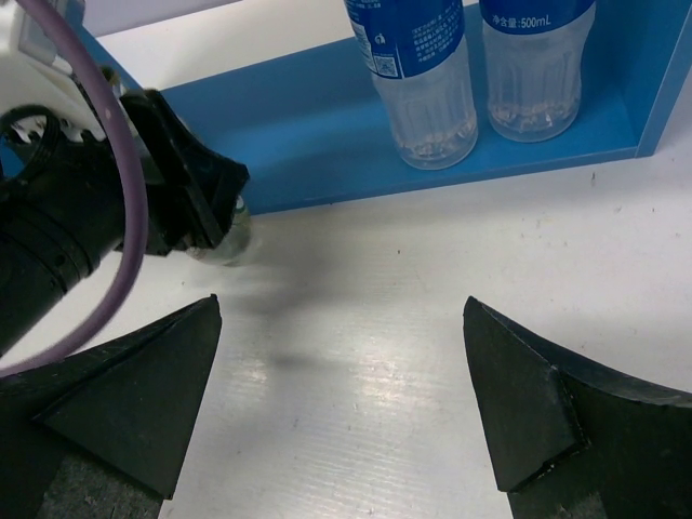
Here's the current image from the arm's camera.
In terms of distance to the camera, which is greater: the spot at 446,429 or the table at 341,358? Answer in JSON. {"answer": "table at 341,358"}
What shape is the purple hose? A curved arc
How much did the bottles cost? Can't tell from the photo
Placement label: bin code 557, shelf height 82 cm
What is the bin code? The bin code is 557.
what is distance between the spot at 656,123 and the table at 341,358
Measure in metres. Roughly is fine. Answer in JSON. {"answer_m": 0.26}
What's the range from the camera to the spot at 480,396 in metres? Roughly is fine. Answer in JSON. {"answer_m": 0.13}
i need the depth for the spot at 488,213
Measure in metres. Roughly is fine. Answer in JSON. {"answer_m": 0.32}
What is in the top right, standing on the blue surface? Two plastic bottles
